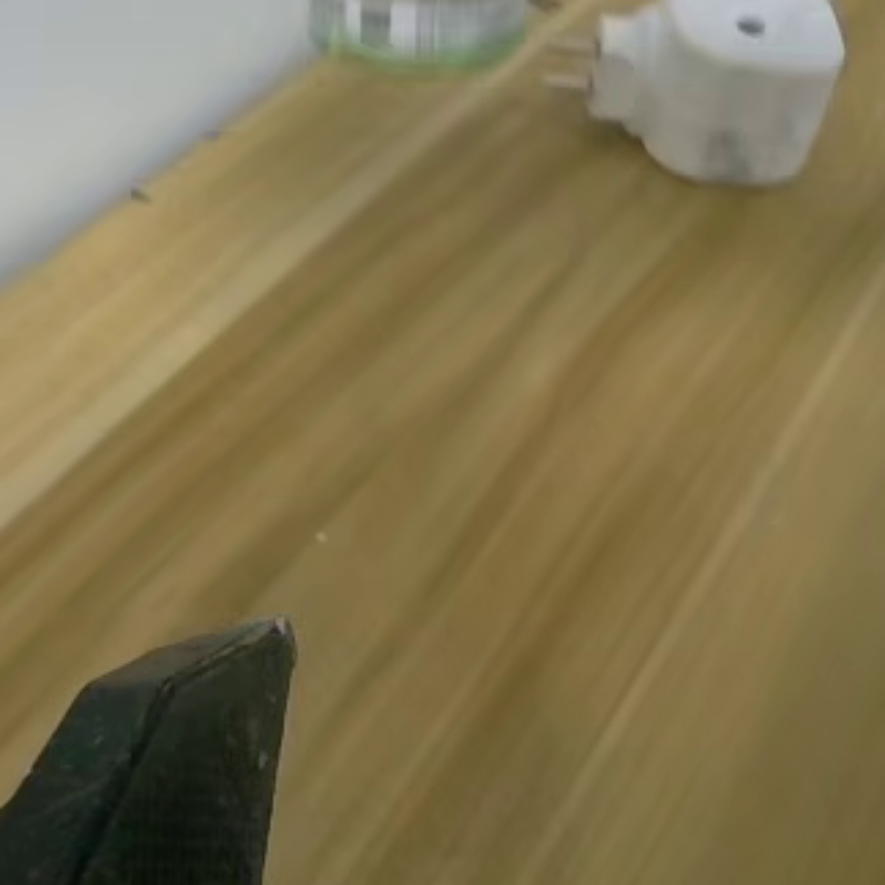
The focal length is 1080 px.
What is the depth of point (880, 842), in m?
0.246
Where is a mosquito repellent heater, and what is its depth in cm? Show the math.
Pixel: (725, 72)
Edges: (599, 20), (825, 111)
Span in the image = √((825 - 599)² + (111 - 20)²) = 244 px
True span ≈ 7.9 cm
Depth = focal length · true span / span in the image = 1080 · 7.9 / 244 = 35.0 cm
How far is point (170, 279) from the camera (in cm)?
30.4
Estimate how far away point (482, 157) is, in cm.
35.1
